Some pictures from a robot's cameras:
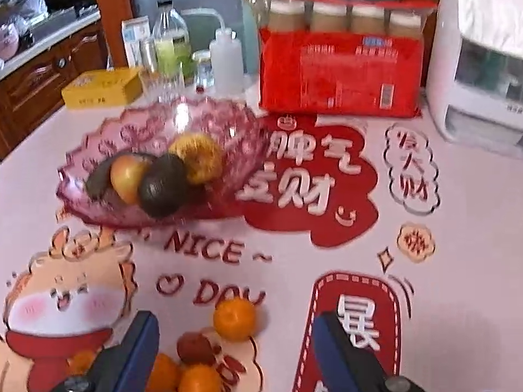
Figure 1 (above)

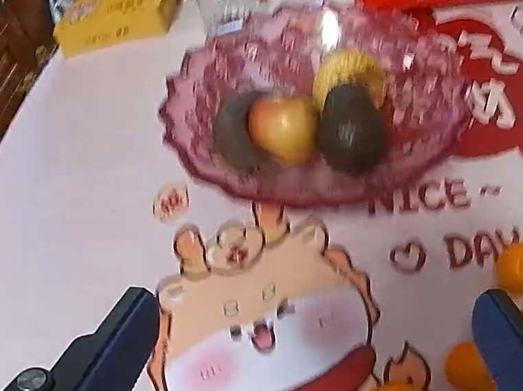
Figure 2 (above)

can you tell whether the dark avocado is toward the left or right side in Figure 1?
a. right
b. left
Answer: b.
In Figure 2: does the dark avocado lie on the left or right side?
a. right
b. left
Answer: a.
